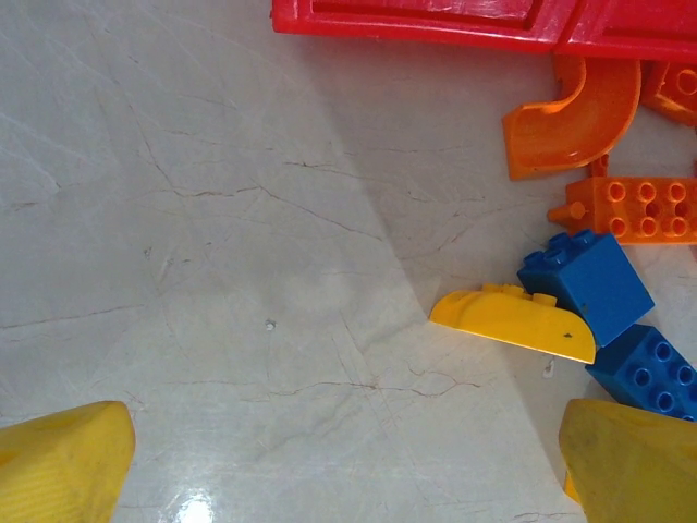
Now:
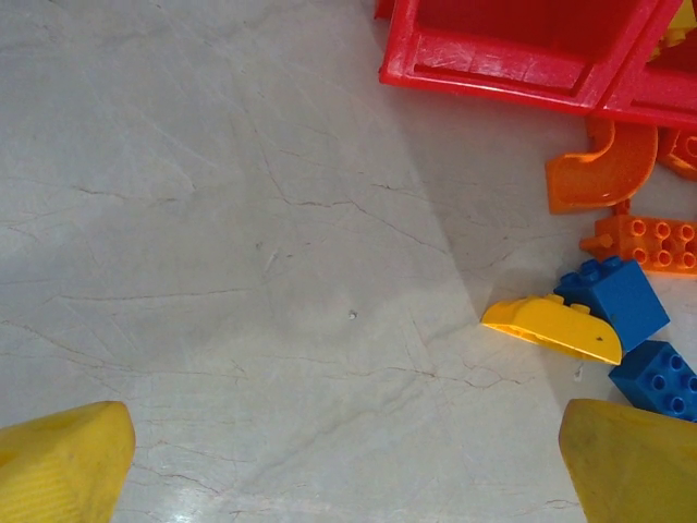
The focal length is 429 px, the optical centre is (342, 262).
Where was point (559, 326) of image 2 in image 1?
[517, 324]
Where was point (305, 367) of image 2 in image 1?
[217, 392]
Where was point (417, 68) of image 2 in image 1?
[317, 7]
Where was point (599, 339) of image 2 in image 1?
[567, 335]
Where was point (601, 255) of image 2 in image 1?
[573, 228]
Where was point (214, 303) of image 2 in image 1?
[97, 326]
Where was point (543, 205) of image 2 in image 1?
[502, 170]
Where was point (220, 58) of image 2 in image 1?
[75, 15]
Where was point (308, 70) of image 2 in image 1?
[193, 22]
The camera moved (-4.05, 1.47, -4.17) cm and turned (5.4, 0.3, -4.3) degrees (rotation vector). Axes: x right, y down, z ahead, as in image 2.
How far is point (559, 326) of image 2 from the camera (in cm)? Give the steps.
Match in image 1: (517, 324)
Lens distortion: small
Without the rotation = (517, 324) rotated by (-5.4, -0.3, 4.3) degrees = (511, 379)
Shift in y = 379 - 326 = 53 px
Pixels from centre = 379 - 262 = 117 px
Depth = (focal length * move down - pixels from centre * move ahead) / shift = (429 * 1.47 - 117 * (-4.17)) / 53 = (630.63 - (-487.89)) / 53 = 1118.52 / 53 = 21.1 cm
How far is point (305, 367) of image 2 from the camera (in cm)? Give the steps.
Match in image 1: (217, 392)
Lens distortion: small
Without the rotation = (217, 392) rotated by (-5.4, -0.3, 4.3) degrees = (199, 427)
Shift in x = 199 - 305 = -106 px
Pixels from centre = 199 - 342 = -143 px
Depth = (focal length * move right - pixels from centre * move ahead) / shift = (429 * (-4.05) - (-143) * (-4.17)) / (-106) = (-1737.45 - 596.31) / (-106) = -2333.76 / (-106) = 22.0 cm
